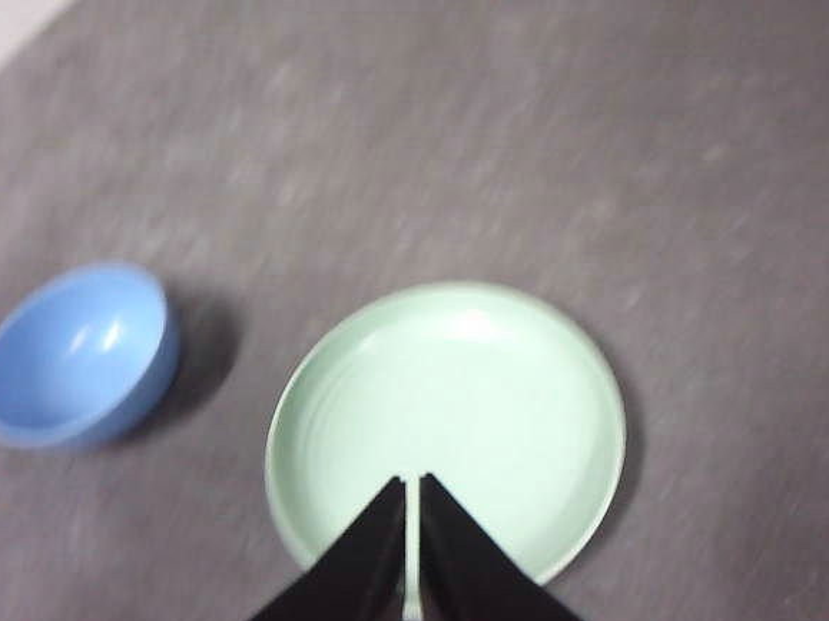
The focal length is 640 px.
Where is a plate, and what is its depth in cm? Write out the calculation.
Pixel: (450, 421)
Opposite edges: (293, 373), (602, 521)
Size in pixels = sqrt((602 - 293)**2 + (521 - 373)**2) = 343 px
Real size ~ 20.1 cm
Depth = focal length * real size / size in pixels = 640 * 20.1 / 343 = 37.5 cm
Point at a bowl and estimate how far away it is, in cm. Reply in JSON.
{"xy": [73, 354], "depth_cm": 48.3}
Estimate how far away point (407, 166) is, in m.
0.528
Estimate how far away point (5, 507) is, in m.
0.435
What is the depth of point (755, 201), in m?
0.428
